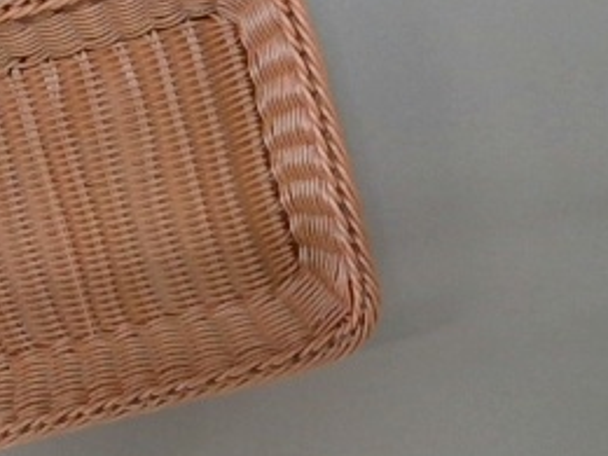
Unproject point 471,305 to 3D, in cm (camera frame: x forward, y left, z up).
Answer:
(59.1, -10.3, -4.8)

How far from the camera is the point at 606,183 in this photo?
0.588 m

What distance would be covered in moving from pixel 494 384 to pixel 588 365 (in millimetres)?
61

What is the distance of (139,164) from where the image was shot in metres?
0.541

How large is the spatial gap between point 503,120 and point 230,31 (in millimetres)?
176

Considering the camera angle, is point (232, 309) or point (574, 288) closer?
point (232, 309)

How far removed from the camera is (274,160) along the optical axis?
549mm

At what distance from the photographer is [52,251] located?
1.783ft

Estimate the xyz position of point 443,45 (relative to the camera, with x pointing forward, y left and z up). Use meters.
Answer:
(0.558, -0.082, 0.110)

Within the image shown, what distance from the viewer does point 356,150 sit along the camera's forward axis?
1.846 feet

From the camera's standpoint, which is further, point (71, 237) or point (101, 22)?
point (71, 237)

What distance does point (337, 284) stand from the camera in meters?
0.529

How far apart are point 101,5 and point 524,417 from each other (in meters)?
0.371

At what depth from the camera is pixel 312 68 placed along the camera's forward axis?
489 mm

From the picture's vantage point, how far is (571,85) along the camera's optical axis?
57.3 cm

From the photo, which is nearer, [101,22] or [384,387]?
[101,22]

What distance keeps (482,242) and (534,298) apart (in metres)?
0.050

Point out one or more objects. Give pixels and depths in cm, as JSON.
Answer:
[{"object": "brown basket", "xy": [38, 12], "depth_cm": 46.4}]
